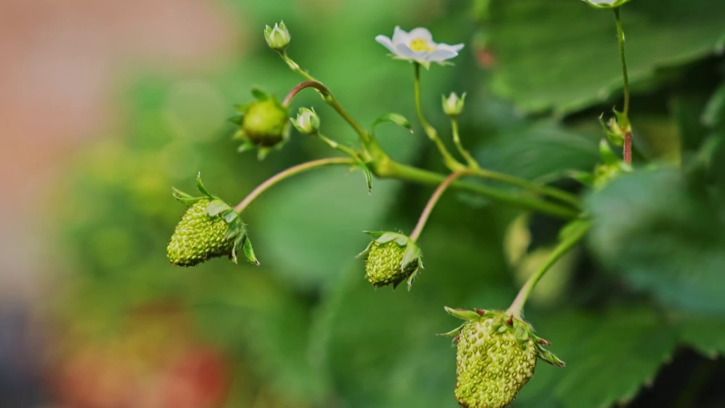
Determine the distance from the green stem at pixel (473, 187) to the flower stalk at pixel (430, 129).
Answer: ~2.2 centimeters
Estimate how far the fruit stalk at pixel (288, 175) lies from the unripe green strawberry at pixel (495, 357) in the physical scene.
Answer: ~7.5 centimeters
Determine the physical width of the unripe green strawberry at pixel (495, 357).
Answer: ~2.3 centimeters
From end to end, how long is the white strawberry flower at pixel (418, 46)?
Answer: ~2.2 centimeters
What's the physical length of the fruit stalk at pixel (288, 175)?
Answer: ~3.4 centimeters
